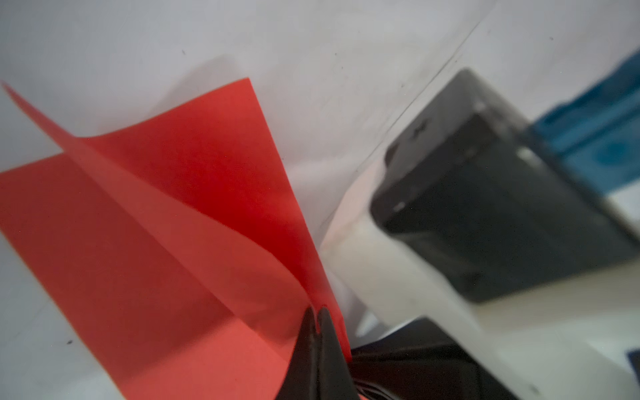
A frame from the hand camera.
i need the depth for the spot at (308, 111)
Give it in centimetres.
Approx. 10.4 centimetres.

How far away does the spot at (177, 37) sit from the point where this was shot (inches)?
Approx. 3.3 inches.

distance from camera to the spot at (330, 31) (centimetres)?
Approx. 10.2 centimetres.

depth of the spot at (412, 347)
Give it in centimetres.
Approx. 9.7 centimetres.

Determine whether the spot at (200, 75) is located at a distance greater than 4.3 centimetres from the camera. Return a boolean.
True

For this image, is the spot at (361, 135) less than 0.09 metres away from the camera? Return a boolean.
False

